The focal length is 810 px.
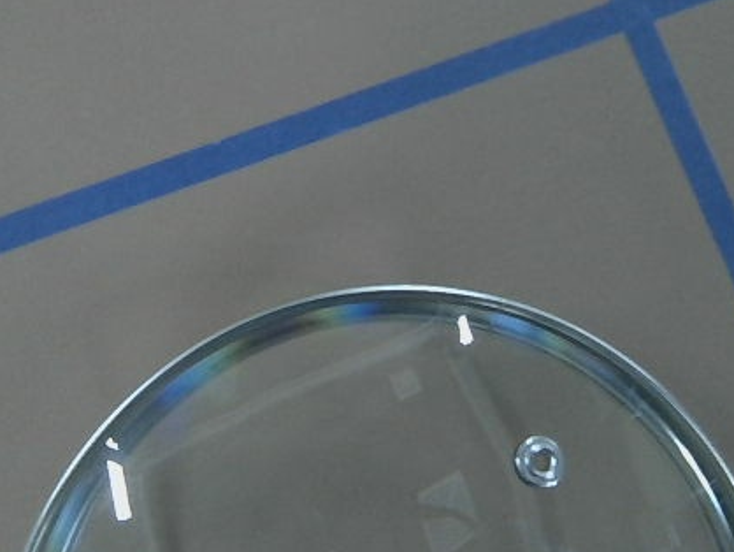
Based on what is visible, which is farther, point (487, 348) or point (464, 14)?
point (464, 14)

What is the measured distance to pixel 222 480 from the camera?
0.217 metres

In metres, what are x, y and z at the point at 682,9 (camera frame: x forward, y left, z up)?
(0.249, -0.097, 0.082)

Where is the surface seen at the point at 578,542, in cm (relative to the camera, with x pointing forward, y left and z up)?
(22.0, -5.6, -7.0)

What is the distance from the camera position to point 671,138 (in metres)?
0.246

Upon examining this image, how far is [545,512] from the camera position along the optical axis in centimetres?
22.0

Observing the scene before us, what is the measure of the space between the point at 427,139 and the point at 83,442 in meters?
0.130

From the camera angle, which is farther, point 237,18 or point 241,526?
point 237,18

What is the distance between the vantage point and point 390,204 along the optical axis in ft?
0.782

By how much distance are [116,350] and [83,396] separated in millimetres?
15

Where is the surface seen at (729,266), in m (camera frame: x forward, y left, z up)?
(0.245, -0.108, 0.003)

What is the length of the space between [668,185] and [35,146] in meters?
0.186

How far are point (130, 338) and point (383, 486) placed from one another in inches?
3.20

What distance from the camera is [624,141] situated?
24.5cm

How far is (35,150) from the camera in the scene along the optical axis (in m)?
0.232

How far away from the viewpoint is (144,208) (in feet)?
0.764

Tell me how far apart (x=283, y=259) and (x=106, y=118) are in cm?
6.6

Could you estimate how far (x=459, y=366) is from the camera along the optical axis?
8.63 inches

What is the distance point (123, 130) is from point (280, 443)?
100 mm

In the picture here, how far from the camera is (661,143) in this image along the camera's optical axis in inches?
9.67

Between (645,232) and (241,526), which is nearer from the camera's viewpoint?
(241,526)
